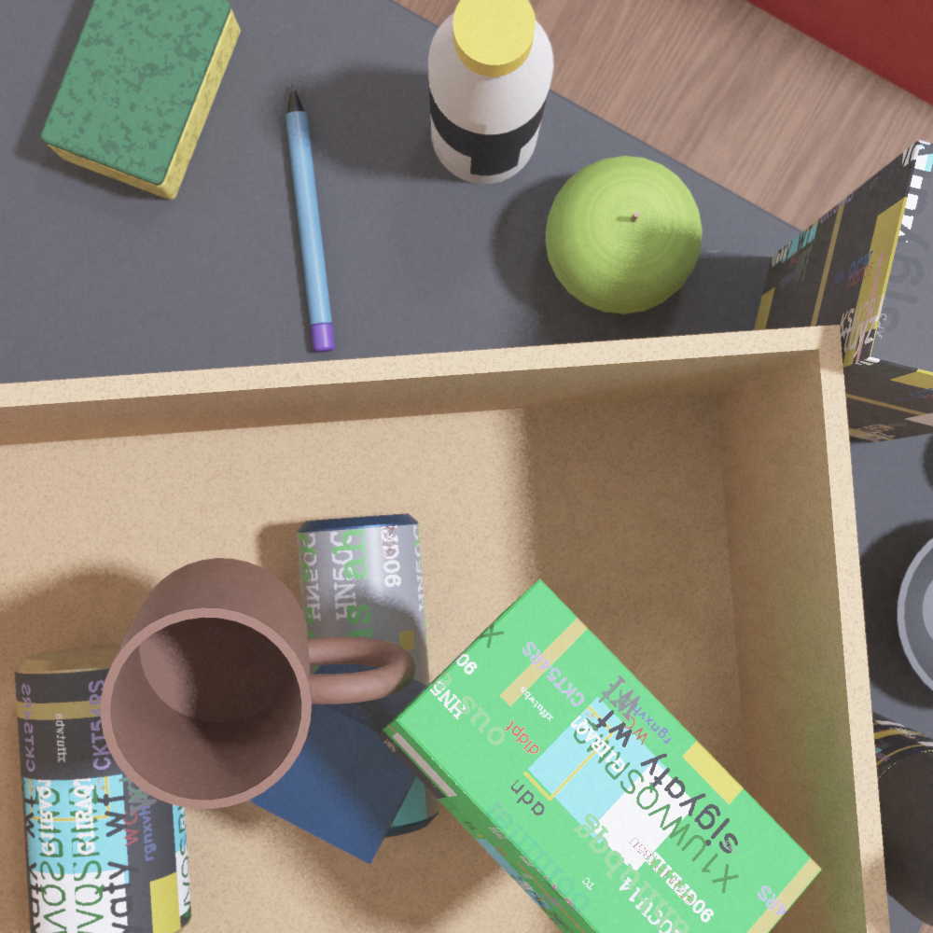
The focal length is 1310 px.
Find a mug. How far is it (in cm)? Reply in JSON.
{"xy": [228, 684], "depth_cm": 49.2}
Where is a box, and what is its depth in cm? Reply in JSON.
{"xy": [592, 786], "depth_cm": 41.8}
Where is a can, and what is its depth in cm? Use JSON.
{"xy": [90, 811], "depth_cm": 52.7}
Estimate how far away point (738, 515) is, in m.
0.574
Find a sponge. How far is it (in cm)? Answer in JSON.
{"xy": [142, 89], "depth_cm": 57.4}
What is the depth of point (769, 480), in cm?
51.5
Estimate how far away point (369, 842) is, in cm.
49.4
